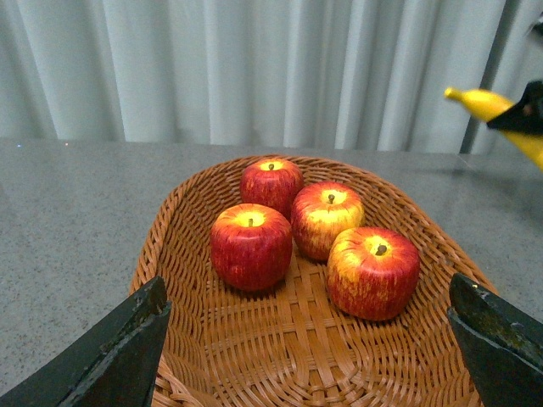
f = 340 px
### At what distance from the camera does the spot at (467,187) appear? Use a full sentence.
The spot at (467,187) appears at a camera distance of 20.3 in.

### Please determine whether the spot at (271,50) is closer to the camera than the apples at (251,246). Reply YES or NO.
NO

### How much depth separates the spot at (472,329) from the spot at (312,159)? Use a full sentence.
The spot at (312,159) is more remote from the camera than the spot at (472,329) by 12.9 in.

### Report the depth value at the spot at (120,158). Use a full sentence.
In this image, the depth of the spot at (120,158) is roughly 23.1 in.

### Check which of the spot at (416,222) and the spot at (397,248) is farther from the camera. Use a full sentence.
Between the spot at (416,222) and the spot at (397,248), the greater distance from the camera belongs to the spot at (416,222).

